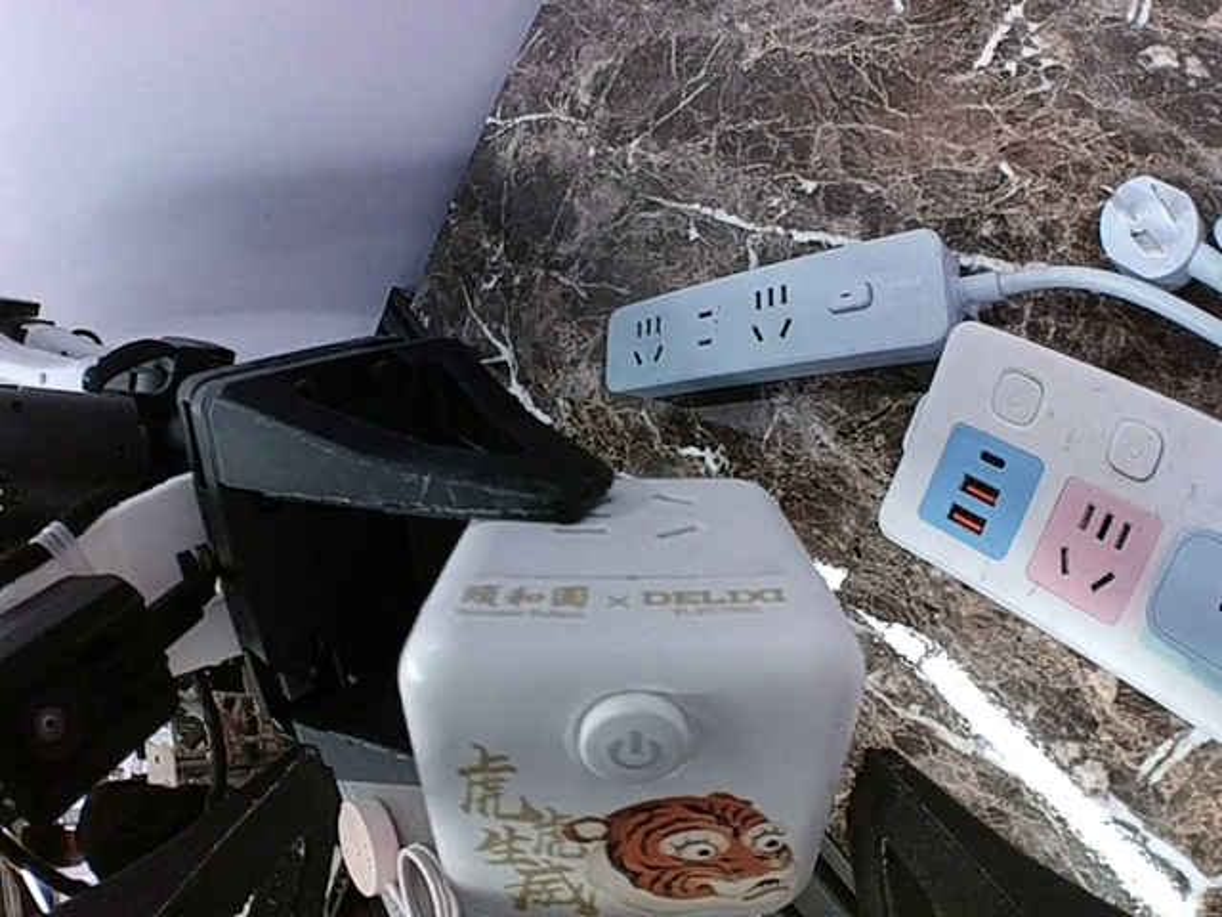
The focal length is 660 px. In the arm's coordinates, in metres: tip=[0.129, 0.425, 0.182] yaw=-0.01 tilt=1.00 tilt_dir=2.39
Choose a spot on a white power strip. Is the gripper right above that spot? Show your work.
White power strip: pixel (1058, 486)
Where the gripper would land: (596, 792)
Gap right in the image: about 0.045 m
Gap up in the image: about 0.054 m
Image right, in the arm's axes = (cos(yaw), sin(yaw)) = (cos(-0.01), sin(-0.01)) = (1.000, -0.010)
Image up, in the arm's axes = (-sin(yaw), cos(yaw)) = (0.010, 1.000)
Move = gap right * image right + gap up * image up = 0.045 * (1.000, -0.010) + 0.054 * (0.010, 1.000) = (0.046, 0.054) m
Goal = tip + move = (0.129, 0.425) + (0.046, 0.054) = (0.175, 0.479) m
Length of the move = sqrt(0.046^2 + 0.054^2) = 0.071 m
Lined up (within 0.02 m)? 0.071 >= 0.02, so no
